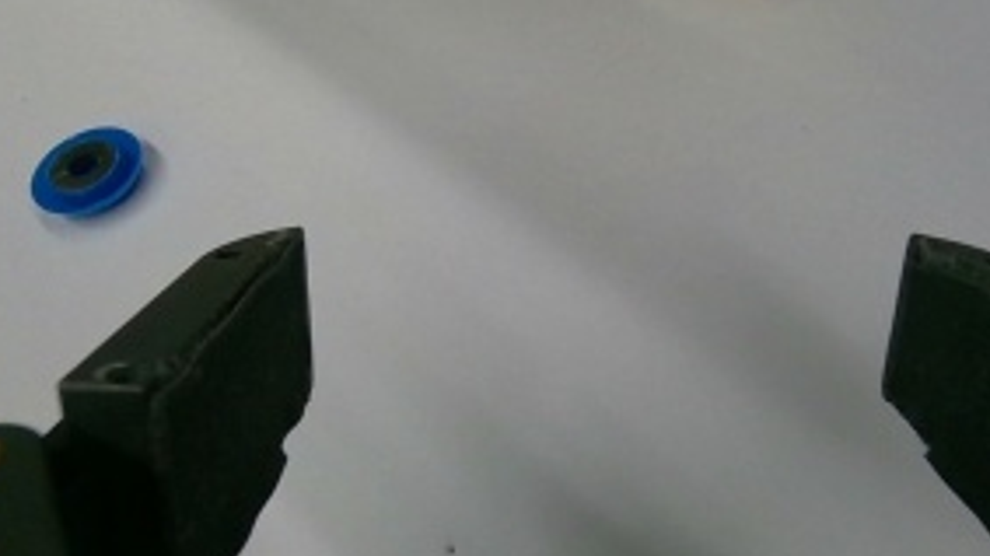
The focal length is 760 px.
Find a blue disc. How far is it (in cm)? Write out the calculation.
Position in the image: (89, 169)
Edge pixels: (36, 171), (141, 171)
Apparent span = 141 - 36 = 105 px
True span ~ 2.8 cm
Depth = focal length * true span / apparent span = 760 * 2.8 / 105 = 20.3 cm
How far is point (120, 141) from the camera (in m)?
0.207
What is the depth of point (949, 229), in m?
0.177
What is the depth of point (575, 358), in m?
0.167
